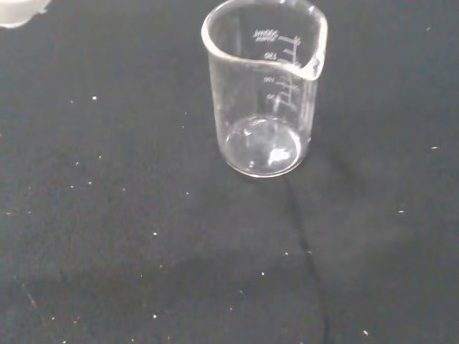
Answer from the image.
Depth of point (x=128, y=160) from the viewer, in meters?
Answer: about 0.307 meters
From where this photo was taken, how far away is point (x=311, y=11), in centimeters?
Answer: about 25.4 centimeters
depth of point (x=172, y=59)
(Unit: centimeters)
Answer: about 37.7 centimeters
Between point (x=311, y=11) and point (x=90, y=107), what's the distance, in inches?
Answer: about 7.3 inches
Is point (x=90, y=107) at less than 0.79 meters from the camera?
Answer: yep
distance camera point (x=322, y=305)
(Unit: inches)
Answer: about 9.4 inches
